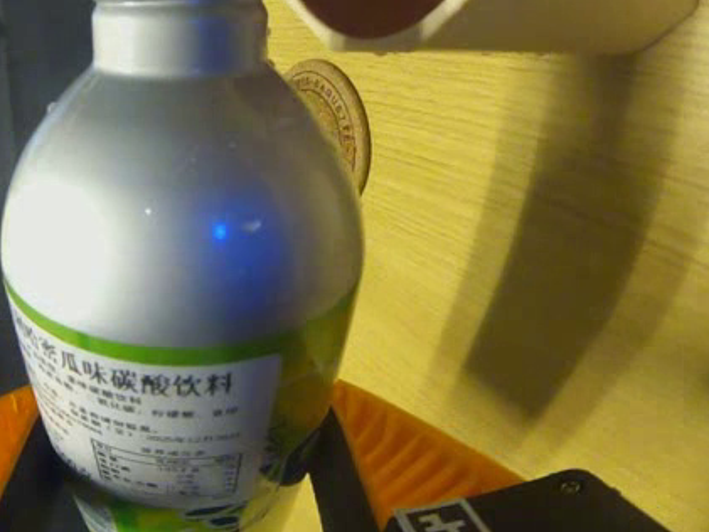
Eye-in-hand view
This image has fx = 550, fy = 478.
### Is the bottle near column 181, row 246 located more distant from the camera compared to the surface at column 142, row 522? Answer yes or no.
no

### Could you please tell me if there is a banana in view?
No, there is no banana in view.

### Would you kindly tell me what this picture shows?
It shows a close-up of a silvery drink bottle with a Chinese label, with a wood-grain surface behind it.

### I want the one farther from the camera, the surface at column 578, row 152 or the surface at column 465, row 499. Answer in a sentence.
My answer is the surface at column 578, row 152.

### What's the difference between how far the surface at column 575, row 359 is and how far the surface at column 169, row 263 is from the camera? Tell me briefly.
About 12.5 cm.

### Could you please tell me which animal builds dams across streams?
The beaver.

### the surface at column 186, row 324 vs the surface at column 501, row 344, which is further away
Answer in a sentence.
It's the surface at column 501, row 344.

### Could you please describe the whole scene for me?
A silvery bottle with a green-edged label printed in Chinese stands close to the camera, over a light wood-grain surface. Behind it are a round brown disc with lettering around its rim and part of a pale cylindrical object that casts a long shadow. Orange ridged material and black parts, likely belonging to the gripper, appear along the bottom.

